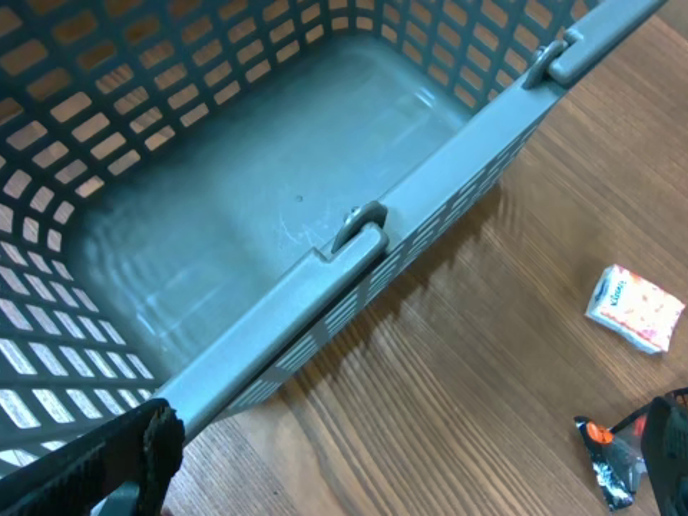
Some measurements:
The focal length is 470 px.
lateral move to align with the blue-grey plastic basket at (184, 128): 205 mm left
